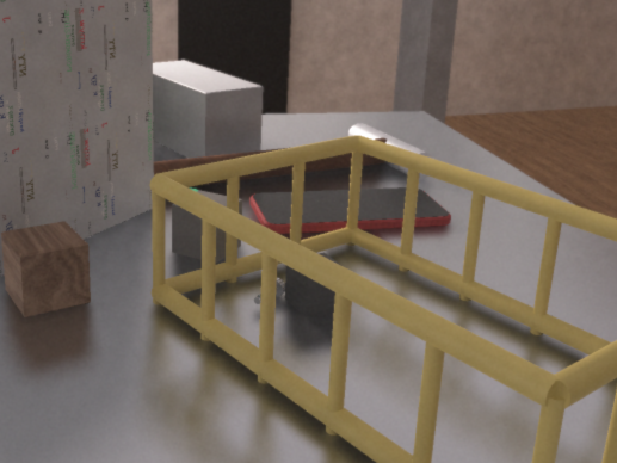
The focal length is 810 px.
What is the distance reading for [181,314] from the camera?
474 millimetres

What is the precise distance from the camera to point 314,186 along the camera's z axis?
2.376ft

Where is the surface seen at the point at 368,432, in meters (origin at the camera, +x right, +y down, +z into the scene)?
(0.027, 0.090, 0.374)

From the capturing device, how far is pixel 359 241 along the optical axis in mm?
592

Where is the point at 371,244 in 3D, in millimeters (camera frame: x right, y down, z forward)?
(45, 9, 583)

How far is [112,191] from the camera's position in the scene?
0.602 metres

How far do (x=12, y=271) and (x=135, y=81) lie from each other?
0.184 meters

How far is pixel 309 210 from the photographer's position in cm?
64.5

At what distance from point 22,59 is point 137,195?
0.537 feet

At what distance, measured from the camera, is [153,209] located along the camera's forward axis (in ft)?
1.570

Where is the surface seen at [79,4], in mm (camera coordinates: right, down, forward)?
(-153, -152, 526)

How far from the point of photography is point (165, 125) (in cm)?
80.6

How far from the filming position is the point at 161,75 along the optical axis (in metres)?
0.794

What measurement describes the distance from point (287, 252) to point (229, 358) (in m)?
0.094

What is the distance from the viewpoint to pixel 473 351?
0.311 m
